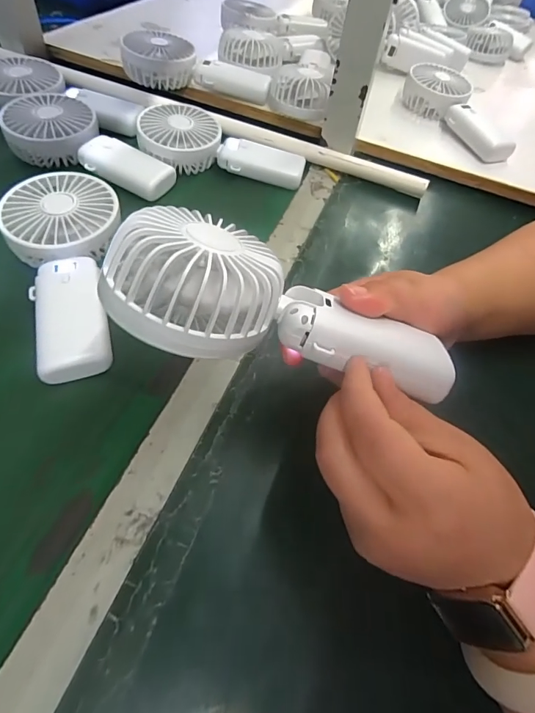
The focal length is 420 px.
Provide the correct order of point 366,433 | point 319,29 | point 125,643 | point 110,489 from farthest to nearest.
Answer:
point 319,29
point 110,489
point 125,643
point 366,433

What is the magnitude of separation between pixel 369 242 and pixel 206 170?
197 millimetres

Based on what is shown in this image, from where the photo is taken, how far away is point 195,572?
0.828ft

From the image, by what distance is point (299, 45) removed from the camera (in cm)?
51.1

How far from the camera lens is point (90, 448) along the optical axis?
0.953 ft

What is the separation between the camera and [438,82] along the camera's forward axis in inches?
18.04

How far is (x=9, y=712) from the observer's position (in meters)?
0.23

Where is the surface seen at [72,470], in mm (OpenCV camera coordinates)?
(-114, 59, 282)

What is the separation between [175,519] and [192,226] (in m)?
0.16

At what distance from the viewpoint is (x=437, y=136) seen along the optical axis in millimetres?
473

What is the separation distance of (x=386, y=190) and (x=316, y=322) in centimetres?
30.5

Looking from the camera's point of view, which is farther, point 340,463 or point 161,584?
point 161,584

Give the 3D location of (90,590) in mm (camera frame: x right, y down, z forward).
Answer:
(-85, 106, 249)

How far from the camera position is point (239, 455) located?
0.28 m

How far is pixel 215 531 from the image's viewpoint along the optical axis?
0.26 metres

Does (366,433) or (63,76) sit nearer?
(366,433)

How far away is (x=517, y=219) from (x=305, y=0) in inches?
26.57

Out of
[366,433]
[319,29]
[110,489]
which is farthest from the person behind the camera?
[319,29]

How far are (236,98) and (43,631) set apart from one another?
496mm

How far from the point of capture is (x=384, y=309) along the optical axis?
222 mm

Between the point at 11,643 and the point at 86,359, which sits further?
the point at 86,359

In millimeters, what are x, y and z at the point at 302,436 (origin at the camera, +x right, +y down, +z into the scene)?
(25, 44, 293)

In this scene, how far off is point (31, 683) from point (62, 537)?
56mm
